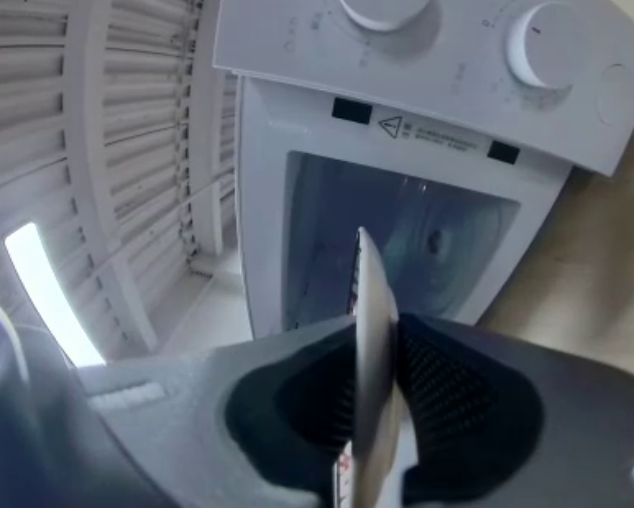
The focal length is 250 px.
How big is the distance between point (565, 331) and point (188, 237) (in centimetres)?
374.0

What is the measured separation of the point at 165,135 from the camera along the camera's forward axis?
232.9 cm

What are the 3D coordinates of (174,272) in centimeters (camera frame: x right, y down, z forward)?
(-181.5, 27.8, 322.3)

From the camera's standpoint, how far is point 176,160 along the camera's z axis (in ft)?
8.699

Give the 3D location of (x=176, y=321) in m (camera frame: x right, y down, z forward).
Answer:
(-1.686, 0.836, 3.023)

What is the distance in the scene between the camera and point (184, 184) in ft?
9.714

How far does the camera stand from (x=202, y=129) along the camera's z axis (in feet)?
8.545

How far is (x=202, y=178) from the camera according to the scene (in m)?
2.967

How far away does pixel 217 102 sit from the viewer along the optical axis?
96.55 inches

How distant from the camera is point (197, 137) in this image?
2671 millimetres

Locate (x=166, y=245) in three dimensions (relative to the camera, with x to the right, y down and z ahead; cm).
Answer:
(-178.3, -3.7, 294.3)

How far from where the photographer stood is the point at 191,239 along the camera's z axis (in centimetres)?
343.1

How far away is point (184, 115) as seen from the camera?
98.05 inches

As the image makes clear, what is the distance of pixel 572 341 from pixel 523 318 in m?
0.054
